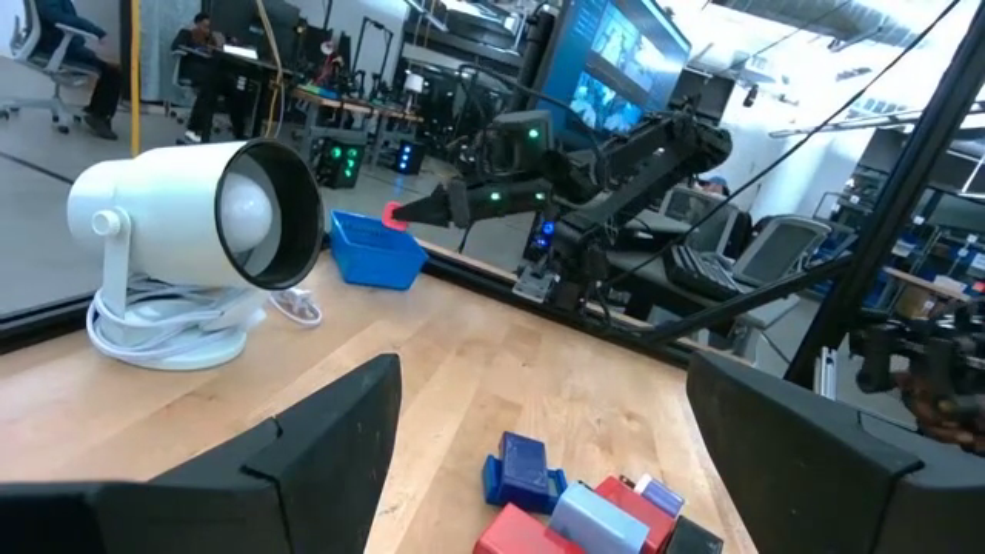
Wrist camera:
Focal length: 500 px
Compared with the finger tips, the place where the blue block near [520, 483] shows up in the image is lower.
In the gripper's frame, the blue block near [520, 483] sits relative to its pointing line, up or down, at 7.3 inches down.
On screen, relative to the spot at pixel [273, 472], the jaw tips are higher.
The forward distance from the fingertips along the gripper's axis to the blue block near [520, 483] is 6.8 inches.
